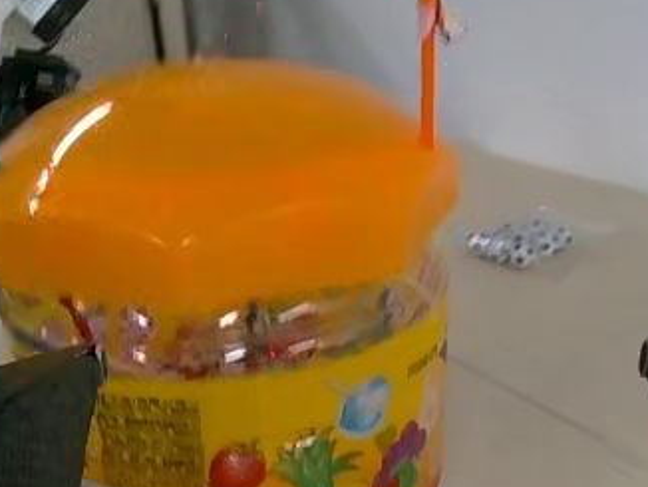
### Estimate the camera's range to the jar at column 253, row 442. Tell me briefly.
Roughly 21 cm from the viewpoint.

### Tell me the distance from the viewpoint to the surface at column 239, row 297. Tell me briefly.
Maybe 19 cm.

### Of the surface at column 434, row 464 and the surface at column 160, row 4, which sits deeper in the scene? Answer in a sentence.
The surface at column 160, row 4 is farther.

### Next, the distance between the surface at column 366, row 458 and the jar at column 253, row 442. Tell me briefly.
Around 4 cm, point to point.

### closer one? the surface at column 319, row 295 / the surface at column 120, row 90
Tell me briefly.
The surface at column 319, row 295, I think.

